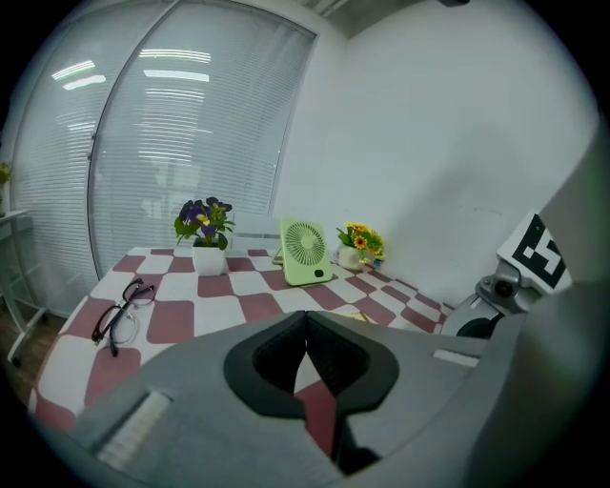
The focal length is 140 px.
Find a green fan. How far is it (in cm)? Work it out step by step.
Pixel: (304, 252)
Endpoints: (300, 220), (309, 284)
Size in the image = √((309 − 300)² + (284 − 220)²) = 65 px
True size ≈ 16.1 cm
Distance from the camera = focal length × true size / size in the image = 140 × 16.1 / 65 = 34.7 cm
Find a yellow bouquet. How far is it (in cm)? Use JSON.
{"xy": [359, 243], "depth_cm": 39.0}
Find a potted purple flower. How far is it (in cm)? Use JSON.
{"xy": [204, 233], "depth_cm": 22.4}
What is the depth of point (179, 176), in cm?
55.1
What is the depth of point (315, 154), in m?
0.858
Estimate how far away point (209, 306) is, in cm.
19.0
